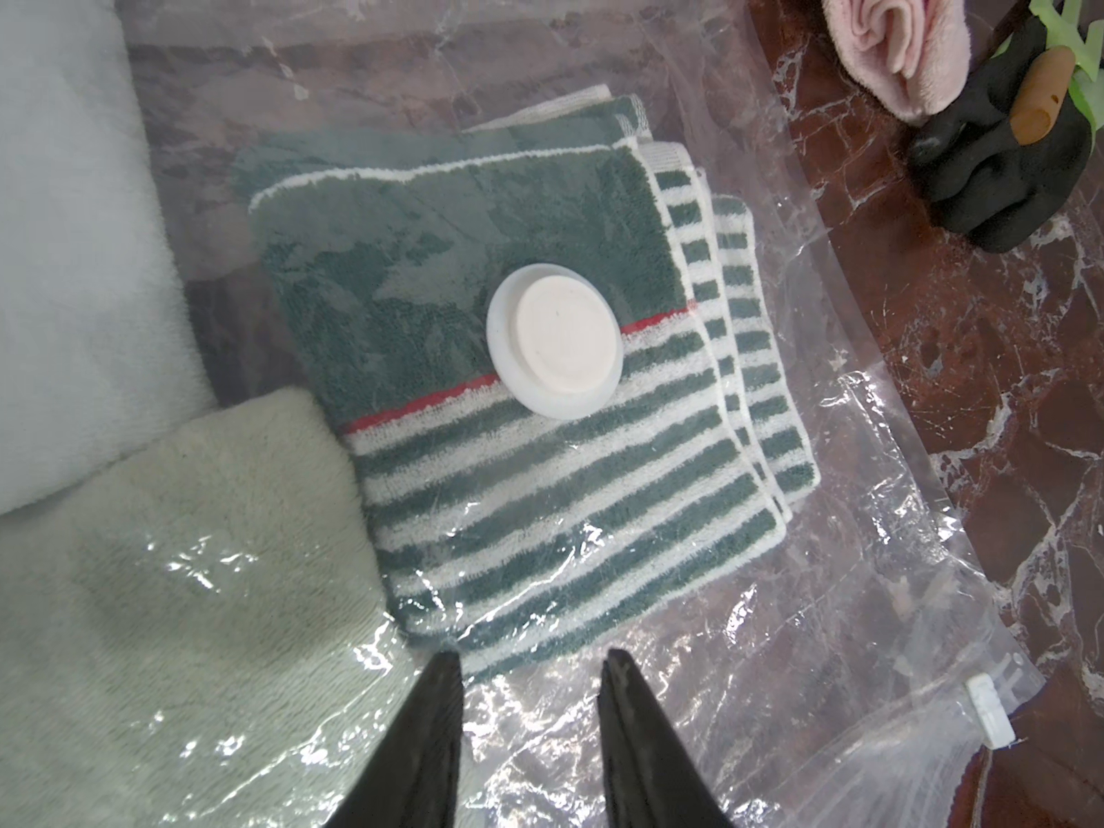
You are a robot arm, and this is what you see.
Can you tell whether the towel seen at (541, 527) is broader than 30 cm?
no
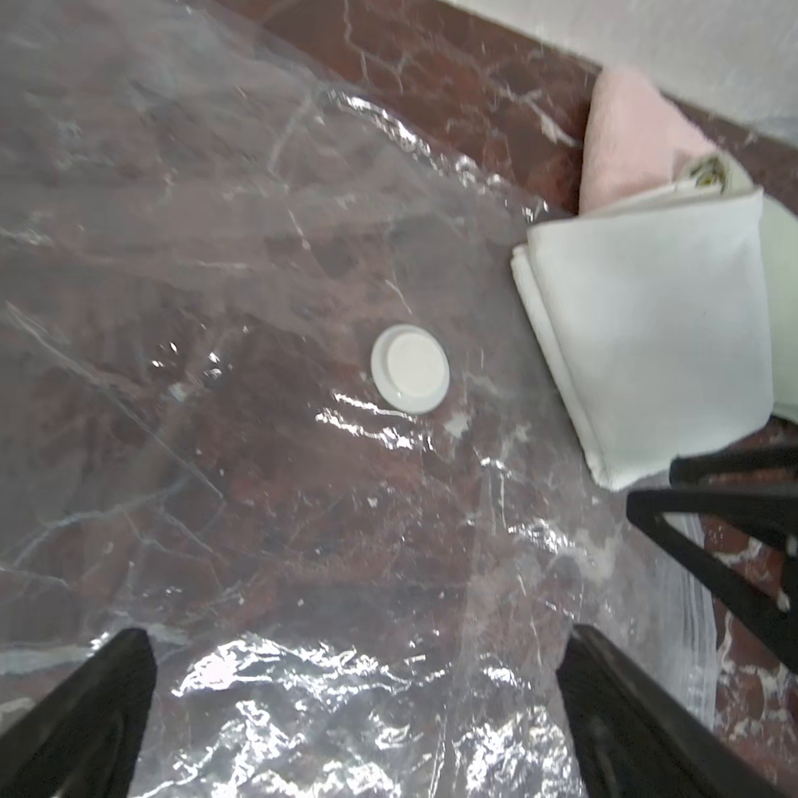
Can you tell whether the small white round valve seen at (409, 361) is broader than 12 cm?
no
